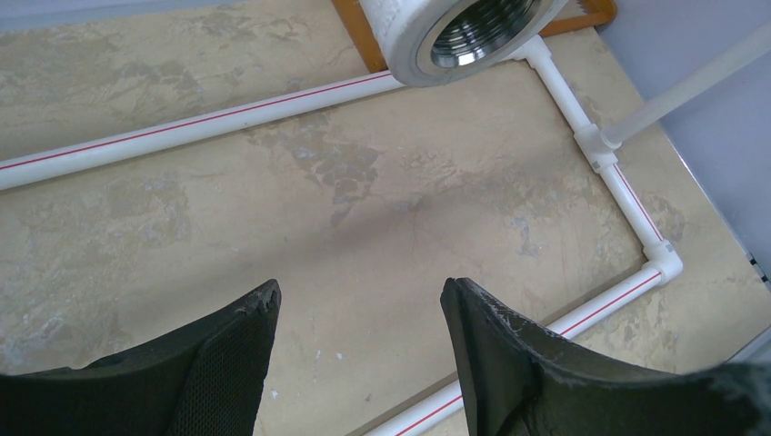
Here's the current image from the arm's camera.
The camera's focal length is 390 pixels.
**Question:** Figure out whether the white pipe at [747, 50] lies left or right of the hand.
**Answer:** Measured against the claw, the white pipe at [747, 50] lies right.

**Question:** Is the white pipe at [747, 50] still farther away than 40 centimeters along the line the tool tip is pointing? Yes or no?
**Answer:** No

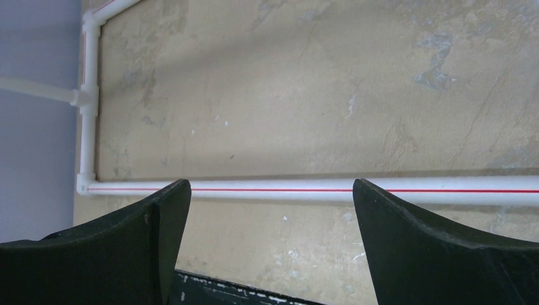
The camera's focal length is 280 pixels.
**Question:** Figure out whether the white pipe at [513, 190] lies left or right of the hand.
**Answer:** Measured against the claw, the white pipe at [513, 190] lies right.

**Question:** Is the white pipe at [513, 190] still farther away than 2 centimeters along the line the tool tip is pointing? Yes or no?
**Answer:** Yes

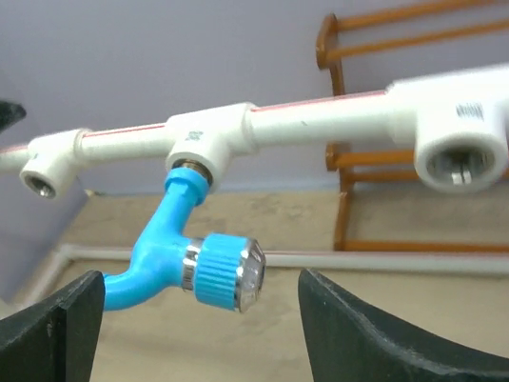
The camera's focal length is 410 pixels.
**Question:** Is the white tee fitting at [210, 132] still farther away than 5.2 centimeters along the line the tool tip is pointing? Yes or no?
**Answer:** Yes

